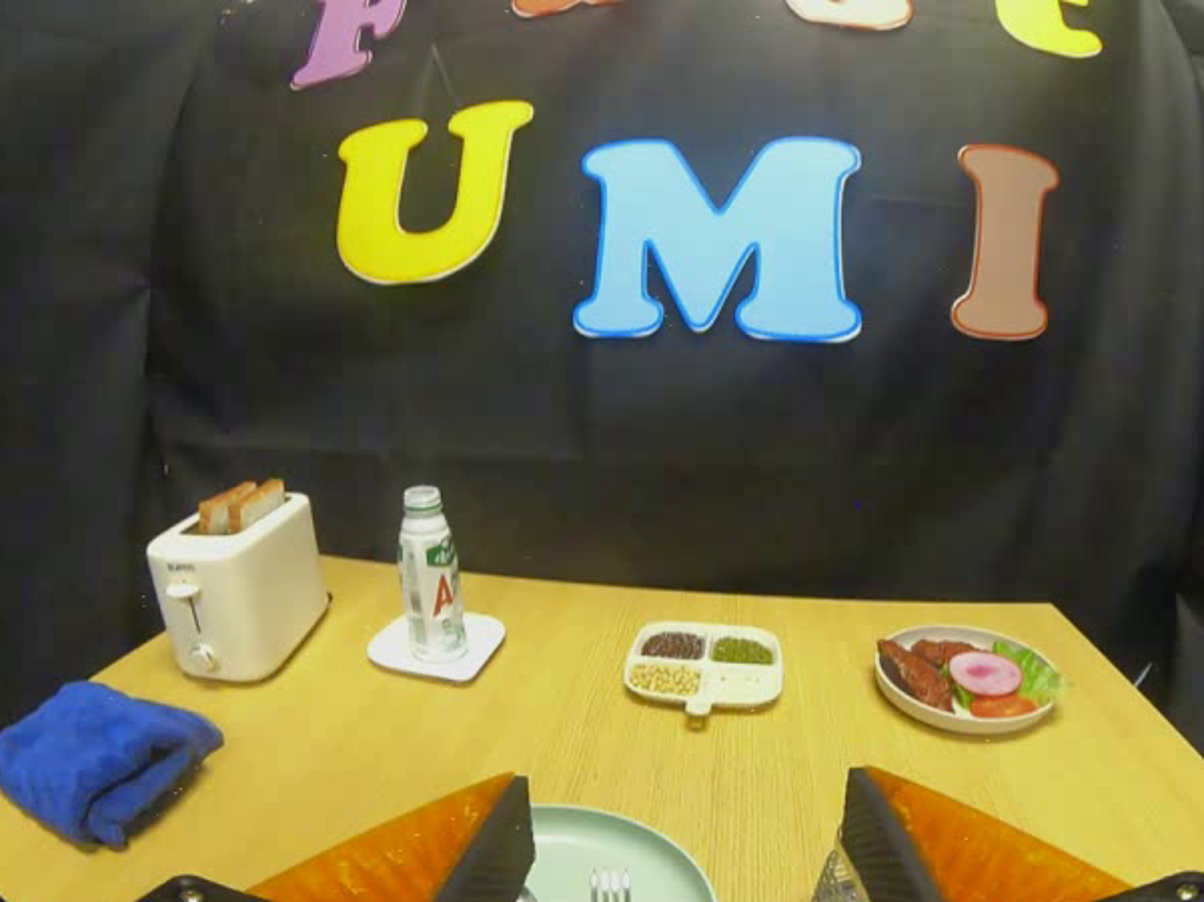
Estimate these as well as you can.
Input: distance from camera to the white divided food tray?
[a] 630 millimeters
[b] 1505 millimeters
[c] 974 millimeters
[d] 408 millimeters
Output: [a] 630 millimeters
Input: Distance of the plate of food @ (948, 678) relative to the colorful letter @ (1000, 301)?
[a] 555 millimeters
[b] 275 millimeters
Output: [a] 555 millimeters
